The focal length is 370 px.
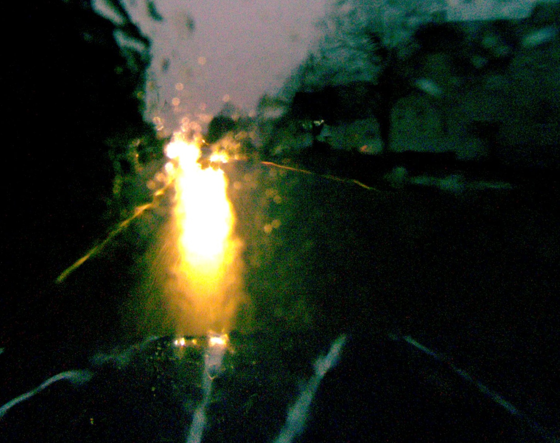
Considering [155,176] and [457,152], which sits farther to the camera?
[457,152]

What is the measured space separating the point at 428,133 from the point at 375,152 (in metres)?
4.58

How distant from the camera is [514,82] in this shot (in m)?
20.2

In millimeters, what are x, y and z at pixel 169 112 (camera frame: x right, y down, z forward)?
(-12275, -11808, 38108)

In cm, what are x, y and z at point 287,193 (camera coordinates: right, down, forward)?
(20, -91, 1244)

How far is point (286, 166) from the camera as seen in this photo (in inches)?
1058

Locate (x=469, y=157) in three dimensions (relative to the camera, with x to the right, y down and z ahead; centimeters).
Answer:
(1107, -389, 2356)

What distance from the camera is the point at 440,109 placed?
2565 centimetres

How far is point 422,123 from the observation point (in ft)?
93.3

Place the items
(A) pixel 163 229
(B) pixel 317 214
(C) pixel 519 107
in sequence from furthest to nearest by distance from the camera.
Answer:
1. (C) pixel 519 107
2. (B) pixel 317 214
3. (A) pixel 163 229

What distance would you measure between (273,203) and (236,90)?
116 ft

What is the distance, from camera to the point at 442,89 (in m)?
25.3

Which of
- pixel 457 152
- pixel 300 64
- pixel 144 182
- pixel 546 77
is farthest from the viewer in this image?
pixel 300 64

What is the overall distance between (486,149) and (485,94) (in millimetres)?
4819

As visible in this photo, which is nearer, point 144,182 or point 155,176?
point 144,182

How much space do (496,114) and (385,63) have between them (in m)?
10.4

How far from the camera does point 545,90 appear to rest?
1861 cm

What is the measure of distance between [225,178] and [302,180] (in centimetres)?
374

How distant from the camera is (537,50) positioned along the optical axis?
1874cm

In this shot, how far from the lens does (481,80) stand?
2552 cm

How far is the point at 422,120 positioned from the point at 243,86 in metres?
21.9

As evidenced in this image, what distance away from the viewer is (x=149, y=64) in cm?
1432

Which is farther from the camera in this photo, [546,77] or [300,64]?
[300,64]
